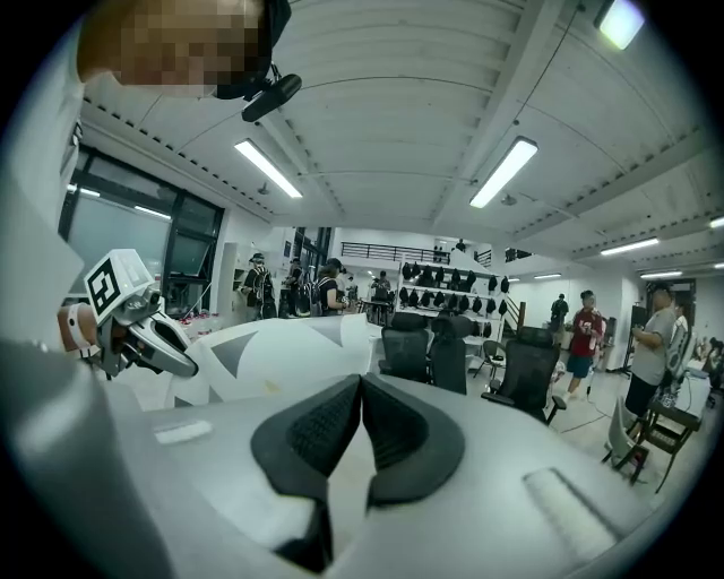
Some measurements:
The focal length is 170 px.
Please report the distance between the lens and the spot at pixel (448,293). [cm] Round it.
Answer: 269
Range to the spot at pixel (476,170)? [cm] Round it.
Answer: 161
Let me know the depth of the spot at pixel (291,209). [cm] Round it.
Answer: 354
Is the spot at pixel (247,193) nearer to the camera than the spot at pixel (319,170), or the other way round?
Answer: spot at pixel (319,170)
